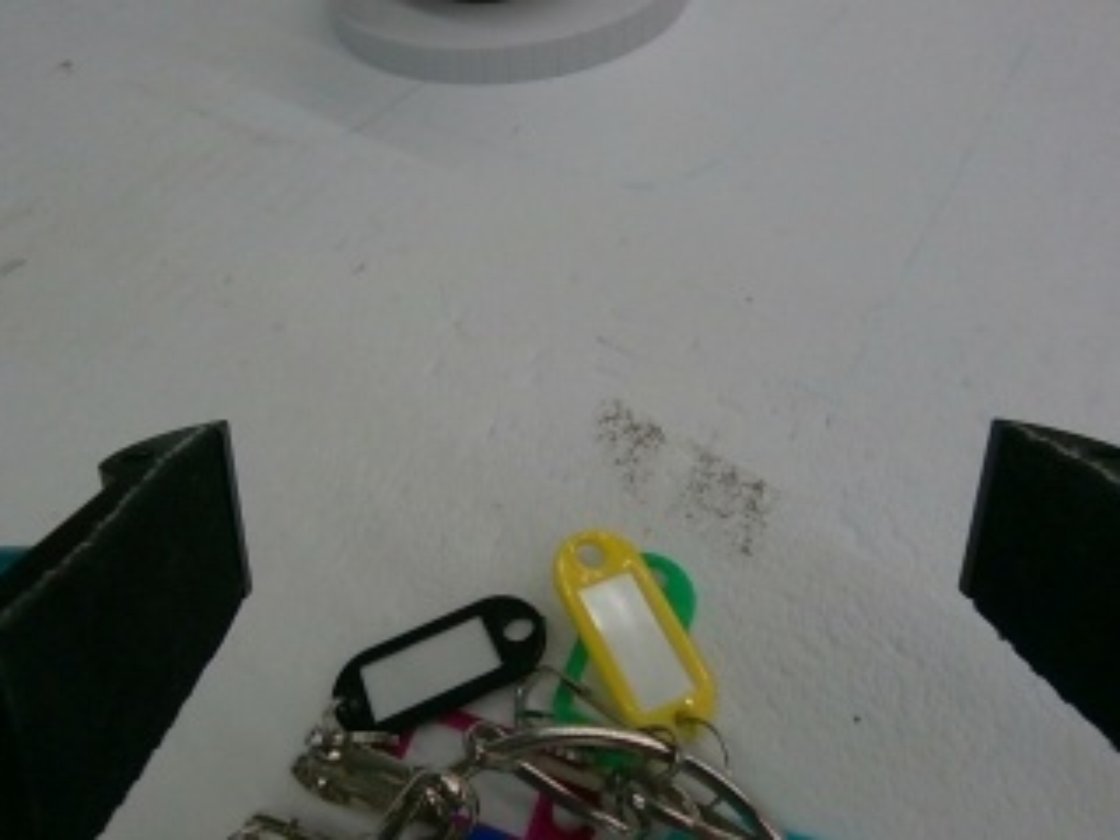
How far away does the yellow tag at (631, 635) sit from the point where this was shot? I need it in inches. 6.2 inches
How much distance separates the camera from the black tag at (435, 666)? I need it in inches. 6.4 inches
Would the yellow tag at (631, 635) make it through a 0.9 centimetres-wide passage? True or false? false
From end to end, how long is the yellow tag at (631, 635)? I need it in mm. 45 millimetres
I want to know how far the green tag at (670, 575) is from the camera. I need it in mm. 172 millimetres
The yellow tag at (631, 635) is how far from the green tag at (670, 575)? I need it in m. 0.021 metres
